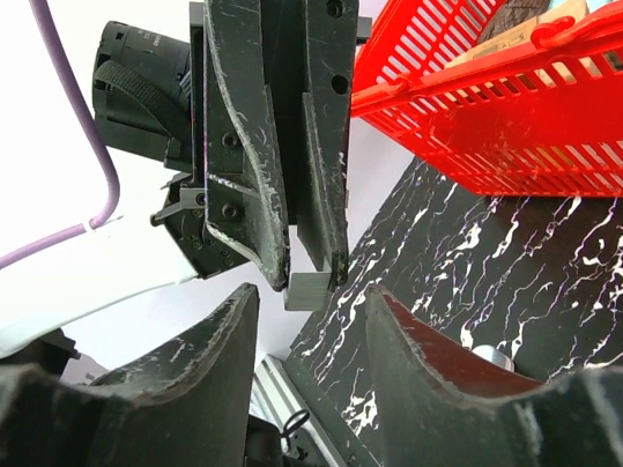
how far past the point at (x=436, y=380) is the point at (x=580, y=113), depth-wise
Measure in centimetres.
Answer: 27.3cm
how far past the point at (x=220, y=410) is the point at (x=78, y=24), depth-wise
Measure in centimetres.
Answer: 52.3cm
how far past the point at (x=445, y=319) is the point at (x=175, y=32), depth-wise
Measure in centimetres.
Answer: 10.7cm
